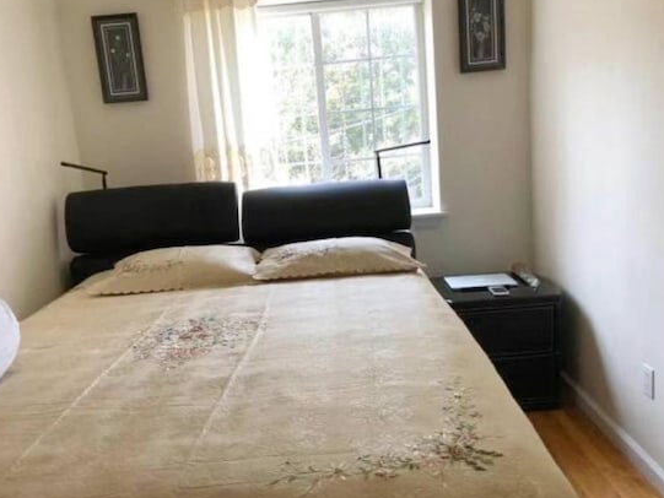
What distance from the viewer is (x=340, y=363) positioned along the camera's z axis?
1.66 meters

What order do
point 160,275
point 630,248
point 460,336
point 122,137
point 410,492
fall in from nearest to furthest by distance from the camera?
point 410,492, point 460,336, point 630,248, point 160,275, point 122,137

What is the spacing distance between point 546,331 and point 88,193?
2.24 metres

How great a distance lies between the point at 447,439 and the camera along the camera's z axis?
3.95 ft

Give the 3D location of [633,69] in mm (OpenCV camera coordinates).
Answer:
(996, -593, 2098)

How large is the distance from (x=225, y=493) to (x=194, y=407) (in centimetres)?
40

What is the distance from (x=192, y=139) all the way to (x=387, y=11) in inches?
47.4

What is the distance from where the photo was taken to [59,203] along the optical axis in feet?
10.2

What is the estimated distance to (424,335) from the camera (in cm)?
182

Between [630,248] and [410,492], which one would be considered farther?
[630,248]

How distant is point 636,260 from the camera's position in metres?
2.18

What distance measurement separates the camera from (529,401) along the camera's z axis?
2.81 m

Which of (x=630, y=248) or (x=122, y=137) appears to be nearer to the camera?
(x=630, y=248)

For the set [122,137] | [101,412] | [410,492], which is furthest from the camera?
[122,137]

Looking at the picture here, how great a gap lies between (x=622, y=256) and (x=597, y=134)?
491mm

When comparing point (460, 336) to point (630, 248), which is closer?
point (460, 336)

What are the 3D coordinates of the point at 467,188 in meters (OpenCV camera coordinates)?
(0.69, -0.31, 3.22)

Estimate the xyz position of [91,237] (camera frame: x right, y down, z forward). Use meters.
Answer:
(-1.17, -0.06, 3.00)

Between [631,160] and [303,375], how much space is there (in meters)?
1.38

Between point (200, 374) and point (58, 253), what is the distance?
1785mm

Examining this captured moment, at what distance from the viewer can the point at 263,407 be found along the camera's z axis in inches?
55.8

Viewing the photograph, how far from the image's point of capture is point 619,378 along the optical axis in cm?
240

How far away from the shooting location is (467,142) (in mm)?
3176
